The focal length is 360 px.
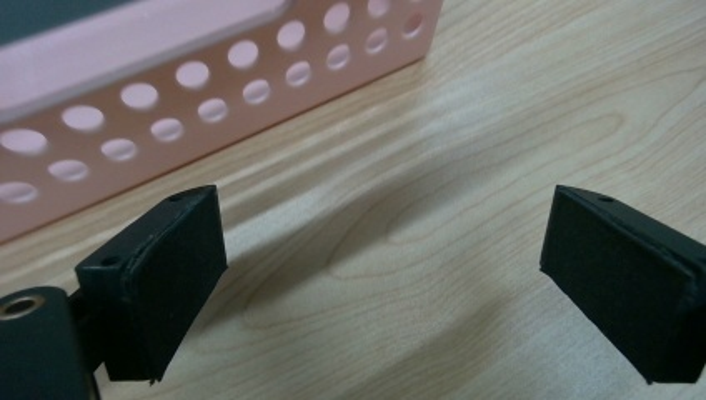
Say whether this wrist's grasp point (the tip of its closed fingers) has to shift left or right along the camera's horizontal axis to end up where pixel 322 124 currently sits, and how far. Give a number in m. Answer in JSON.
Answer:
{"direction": "left", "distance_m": 0.022}

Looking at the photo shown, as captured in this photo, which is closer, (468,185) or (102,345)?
(102,345)

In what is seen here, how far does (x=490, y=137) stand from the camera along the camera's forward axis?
13.4cm

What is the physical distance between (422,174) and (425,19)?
0.055 m

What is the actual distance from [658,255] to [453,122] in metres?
0.085

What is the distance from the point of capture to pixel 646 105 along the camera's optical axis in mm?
139

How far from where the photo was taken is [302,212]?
123mm

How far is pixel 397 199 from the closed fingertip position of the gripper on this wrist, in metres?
0.014

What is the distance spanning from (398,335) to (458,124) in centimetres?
8.0

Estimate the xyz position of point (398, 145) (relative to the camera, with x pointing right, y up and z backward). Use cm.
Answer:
(1.7, 2.0, -13.3)

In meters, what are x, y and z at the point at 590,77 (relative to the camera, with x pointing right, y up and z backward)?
(0.096, 0.050, -0.145)

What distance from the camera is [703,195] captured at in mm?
123

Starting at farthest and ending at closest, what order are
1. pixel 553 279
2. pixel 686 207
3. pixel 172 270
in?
pixel 686 207, pixel 553 279, pixel 172 270

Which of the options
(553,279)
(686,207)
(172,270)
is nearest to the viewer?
(172,270)

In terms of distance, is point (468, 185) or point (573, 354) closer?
point (573, 354)

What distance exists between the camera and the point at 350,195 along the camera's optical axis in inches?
4.93

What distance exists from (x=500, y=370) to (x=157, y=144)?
0.124 meters

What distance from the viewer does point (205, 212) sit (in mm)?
87

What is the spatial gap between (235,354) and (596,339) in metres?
0.106

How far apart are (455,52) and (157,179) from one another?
0.419ft

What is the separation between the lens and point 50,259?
117 mm

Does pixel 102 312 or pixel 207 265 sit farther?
pixel 207 265

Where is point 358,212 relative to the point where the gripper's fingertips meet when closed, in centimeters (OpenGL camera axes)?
(-0.8, -0.2, -1.1)

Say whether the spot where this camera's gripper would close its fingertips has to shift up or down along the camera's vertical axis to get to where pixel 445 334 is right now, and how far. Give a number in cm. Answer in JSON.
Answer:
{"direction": "down", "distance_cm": 3.8}

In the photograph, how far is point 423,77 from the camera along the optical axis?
0.480ft

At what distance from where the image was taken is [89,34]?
160 mm

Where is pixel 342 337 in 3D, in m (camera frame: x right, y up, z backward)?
(-0.003, -0.040, -0.106)
